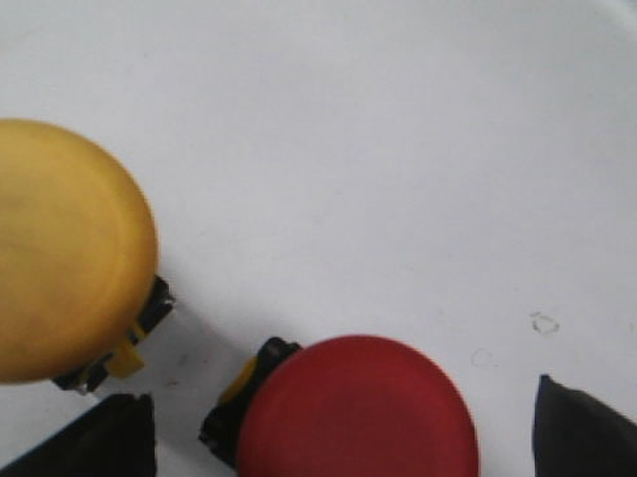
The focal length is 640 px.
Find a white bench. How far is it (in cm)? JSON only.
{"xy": [448, 159], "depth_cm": 19.5}
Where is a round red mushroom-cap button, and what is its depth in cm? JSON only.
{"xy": [355, 461], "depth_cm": 9.7}
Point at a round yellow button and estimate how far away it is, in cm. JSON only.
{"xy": [33, 249], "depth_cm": 9.0}
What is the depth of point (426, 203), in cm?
19.1
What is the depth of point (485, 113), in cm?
20.1
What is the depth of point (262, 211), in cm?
17.7
